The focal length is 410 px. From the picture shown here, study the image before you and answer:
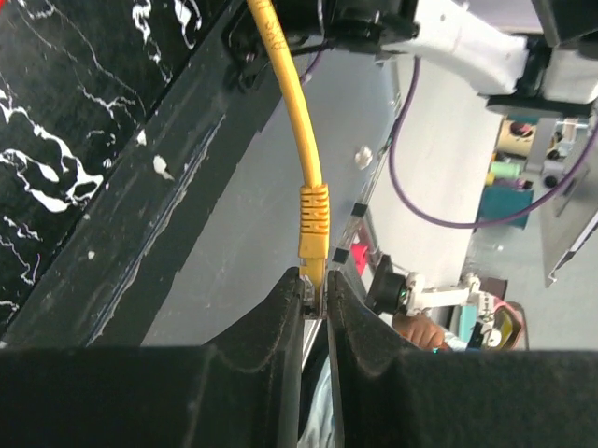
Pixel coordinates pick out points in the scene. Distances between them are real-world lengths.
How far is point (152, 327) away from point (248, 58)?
10.75 inches

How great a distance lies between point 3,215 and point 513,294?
2596mm

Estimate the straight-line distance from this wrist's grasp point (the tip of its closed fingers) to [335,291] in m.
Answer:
0.036

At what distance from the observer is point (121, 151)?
31.0 cm

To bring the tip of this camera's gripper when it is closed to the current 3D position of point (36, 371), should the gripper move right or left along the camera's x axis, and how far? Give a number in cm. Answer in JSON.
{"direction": "left", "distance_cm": 2.7}

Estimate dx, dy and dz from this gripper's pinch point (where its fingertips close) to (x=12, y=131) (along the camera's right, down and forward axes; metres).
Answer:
(-0.170, -0.072, 0.090)

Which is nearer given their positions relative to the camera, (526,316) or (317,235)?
(317,235)

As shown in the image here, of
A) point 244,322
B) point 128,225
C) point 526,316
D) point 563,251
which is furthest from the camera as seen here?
point 526,316

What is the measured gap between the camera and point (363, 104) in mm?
732

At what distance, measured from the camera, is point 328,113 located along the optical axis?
61.4cm

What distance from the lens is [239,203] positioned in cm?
45.9

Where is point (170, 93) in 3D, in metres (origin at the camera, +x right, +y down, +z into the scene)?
(-0.105, -0.107, 0.337)

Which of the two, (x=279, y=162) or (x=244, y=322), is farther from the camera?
(x=279, y=162)

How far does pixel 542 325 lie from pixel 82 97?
2595mm

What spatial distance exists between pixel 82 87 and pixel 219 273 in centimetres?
23.9

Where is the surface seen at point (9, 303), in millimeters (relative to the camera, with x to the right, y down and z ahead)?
(-181, 50, 261)

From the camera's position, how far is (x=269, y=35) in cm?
11.7

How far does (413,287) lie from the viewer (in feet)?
3.292

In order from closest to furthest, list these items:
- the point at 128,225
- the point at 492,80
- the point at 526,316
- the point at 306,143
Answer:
1. the point at 306,143
2. the point at 128,225
3. the point at 492,80
4. the point at 526,316

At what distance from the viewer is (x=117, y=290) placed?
1.093 ft

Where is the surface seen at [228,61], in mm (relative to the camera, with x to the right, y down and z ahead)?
(-67, -155, 390)

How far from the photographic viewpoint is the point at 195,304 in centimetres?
43.0

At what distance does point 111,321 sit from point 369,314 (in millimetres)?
296

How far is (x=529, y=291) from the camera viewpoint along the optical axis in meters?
2.330

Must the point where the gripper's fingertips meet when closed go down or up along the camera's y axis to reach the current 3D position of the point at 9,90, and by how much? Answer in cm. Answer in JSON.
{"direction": "up", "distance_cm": 9.4}

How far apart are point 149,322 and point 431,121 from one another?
7.963ft

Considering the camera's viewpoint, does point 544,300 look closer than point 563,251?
No
